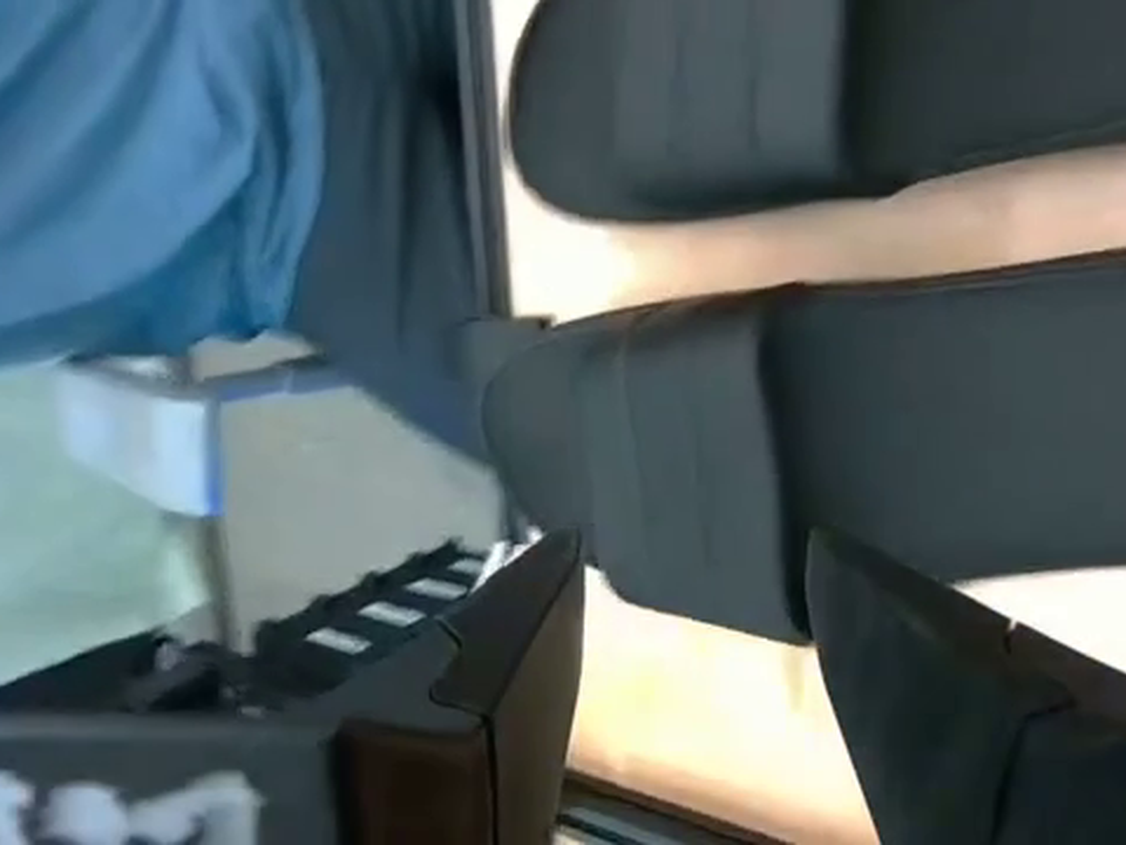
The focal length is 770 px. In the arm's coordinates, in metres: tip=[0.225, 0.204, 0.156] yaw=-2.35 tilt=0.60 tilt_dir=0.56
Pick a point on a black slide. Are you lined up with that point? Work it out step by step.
Black slide: at (925, 423)
Spot straight below the gripper: (917, 400)
Gap right in the picture ≈ 0.003 m
Gap up in the picture ≈ -0.007 m
Picture right, in the arm's axes = (cos(yaw), sin(yaw)) = (cos(-2.35), sin(-2.35)) = (-0.703, -0.711)
Picture up, in the arm's axes = (-sin(yaw), cos(yaw)) = (0.711, -0.703)
Move = gap right × picture right + gap up × picture up = 0.003 × (-0.703, -0.711) + (-0.007) × (0.711, -0.703) = (-0.007, 0.003) m
Target = tip + move = (0.225, 0.204) + (-0.007, 0.003) = (0.218, 0.207) m
Length of the move = √((-0.007)² + 0.003²) = 0.008 m
Lined up (within 0.02 m)? 0.008 < 0.02, so yes
